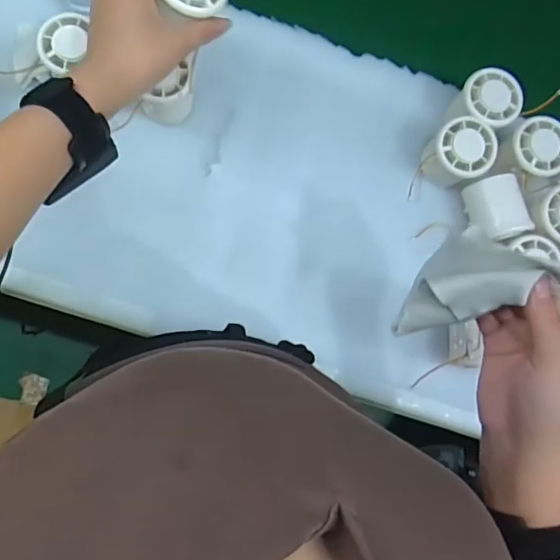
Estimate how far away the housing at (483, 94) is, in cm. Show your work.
Edges: (448, 108), (522, 108)
Physical span ~ 7.2 cm
Span in pixels = 522 - 448 = 74 px
Focal length ~ 510 px
Depth = focal length * physical span / span in pixels = 510 * 7.2 / 74 = 49.6 cm
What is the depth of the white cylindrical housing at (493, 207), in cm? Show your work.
Edges: (484, 178), (507, 238)
Physical span ~ 6.2 cm
Span in pixels = sqrt((507 - 484)**2 + (238 - 178)**2) = 64 px
Depth = focal length * physical span / span in pixels = 510 * 6.2 / 64 = 49.4 cm
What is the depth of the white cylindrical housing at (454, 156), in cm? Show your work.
Edges: (422, 152), (497, 152)
Physical span ~ 7.2 cm
Span in pixels = 497 - 422 = 75 px
Depth = focal length * physical span / span in pixels = 510 * 7.2 / 75 = 49.0 cm
